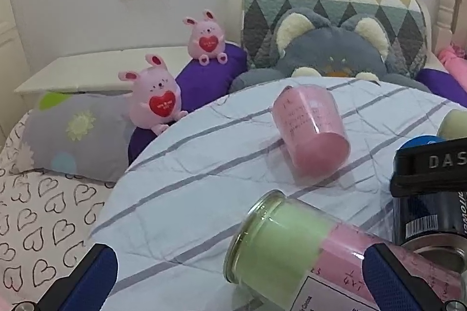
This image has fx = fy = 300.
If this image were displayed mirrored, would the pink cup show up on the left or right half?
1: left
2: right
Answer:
1
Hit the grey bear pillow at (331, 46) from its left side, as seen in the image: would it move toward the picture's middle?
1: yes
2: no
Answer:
2
